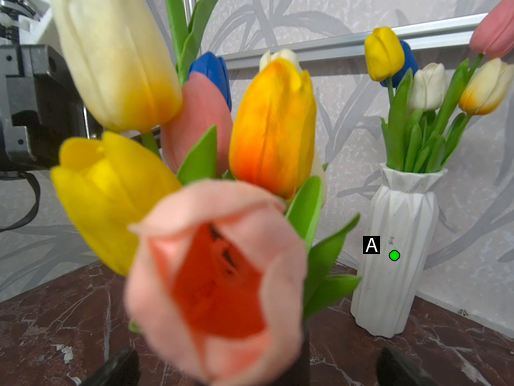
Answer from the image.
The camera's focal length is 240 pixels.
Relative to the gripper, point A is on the right.
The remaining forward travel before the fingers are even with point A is 19.9 cm.
